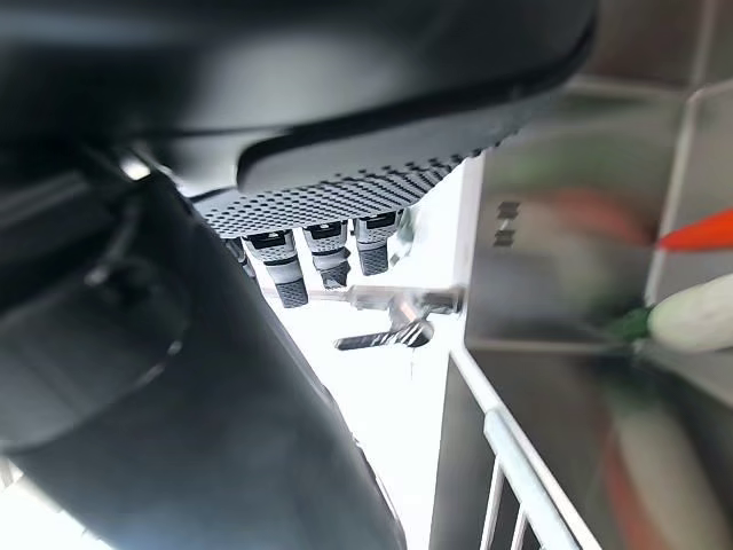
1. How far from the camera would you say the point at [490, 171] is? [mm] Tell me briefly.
366 millimeters, roughly.
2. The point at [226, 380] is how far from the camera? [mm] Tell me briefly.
57 millimeters or so.
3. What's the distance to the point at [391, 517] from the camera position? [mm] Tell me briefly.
Close to 93 millimeters.
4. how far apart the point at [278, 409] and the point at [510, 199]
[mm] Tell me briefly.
roughly 374 millimeters
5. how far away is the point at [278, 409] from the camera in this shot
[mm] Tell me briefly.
Roughly 63 millimeters.
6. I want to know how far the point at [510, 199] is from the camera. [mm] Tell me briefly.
Roughly 373 millimeters from the viewpoint.
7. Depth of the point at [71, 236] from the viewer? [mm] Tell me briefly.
About 48 millimeters from the camera.
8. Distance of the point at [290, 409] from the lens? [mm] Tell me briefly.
About 65 millimeters.
